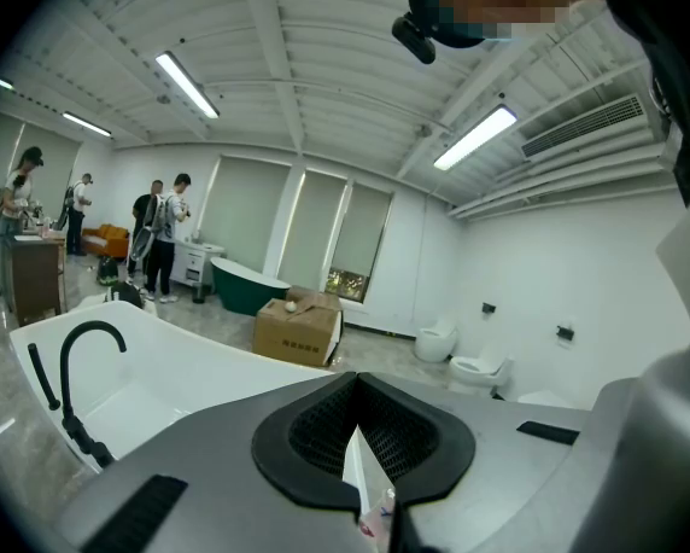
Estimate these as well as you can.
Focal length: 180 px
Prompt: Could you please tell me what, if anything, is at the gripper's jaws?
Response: A thin, pointed white piece with some coloured markings near its lower end is between the dark jaws.

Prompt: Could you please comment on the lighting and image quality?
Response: The room is lit by bright ceiling lights, and the image has strong fisheye distortion with dark corners and slightly soft detail.

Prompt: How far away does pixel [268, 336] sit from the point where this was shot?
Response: About 5.0 ft.

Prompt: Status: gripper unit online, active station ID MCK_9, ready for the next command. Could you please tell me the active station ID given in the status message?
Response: The active station ID is MCK_9.

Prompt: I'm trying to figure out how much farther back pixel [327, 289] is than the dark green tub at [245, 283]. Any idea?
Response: Pixel [327, 289] is 2.9 ft farther back.

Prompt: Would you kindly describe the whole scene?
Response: This is a wide-angle view of a white-walled room with bathroom fixtures, including bathtubs and toilets, and a cardboard box on the floor. Several people stand on the left side near some furniture, and covered windows line the back wall. The gripper fills the bottom of the view.

